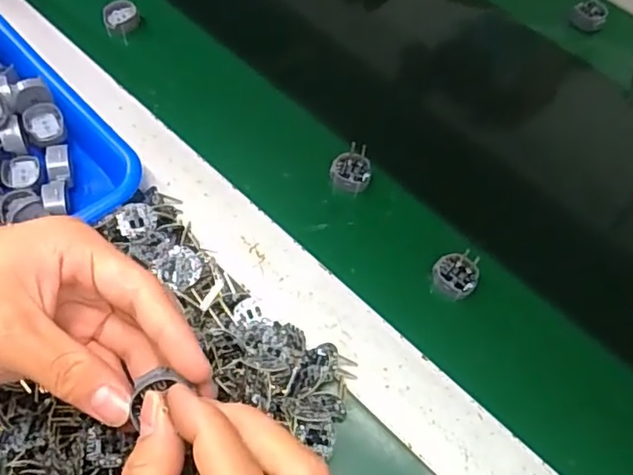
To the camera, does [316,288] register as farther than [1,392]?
Yes

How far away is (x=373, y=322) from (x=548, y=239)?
0.486m

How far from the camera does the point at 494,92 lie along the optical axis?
94.3 cm

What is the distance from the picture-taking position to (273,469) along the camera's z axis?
0.195m

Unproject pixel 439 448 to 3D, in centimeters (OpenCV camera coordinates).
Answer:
(7.0, 12.1, 33.9)

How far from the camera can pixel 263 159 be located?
0.444 m

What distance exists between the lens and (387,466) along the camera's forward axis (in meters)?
0.332

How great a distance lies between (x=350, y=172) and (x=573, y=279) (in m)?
0.437

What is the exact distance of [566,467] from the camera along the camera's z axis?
346mm

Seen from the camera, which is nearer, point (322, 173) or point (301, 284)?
point (301, 284)

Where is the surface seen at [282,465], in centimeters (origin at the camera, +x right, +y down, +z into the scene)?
(-1.1, 7.6, 19.5)

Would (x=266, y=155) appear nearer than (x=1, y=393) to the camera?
No

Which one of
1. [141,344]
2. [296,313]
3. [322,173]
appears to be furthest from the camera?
[322,173]

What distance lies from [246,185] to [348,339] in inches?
5.55

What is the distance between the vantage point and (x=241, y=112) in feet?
1.531

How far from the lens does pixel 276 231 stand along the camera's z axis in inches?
15.86

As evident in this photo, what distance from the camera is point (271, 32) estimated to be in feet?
2.809

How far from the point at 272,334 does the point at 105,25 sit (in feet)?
1.045

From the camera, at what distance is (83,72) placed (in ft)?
1.504

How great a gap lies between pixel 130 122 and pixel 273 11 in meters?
0.477

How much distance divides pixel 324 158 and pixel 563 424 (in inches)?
9.33

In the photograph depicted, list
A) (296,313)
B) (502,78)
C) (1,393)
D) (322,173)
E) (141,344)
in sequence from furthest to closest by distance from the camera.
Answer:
(502,78)
(322,173)
(296,313)
(1,393)
(141,344)

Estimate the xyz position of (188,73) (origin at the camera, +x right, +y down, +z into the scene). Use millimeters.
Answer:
(-106, -136, 486)
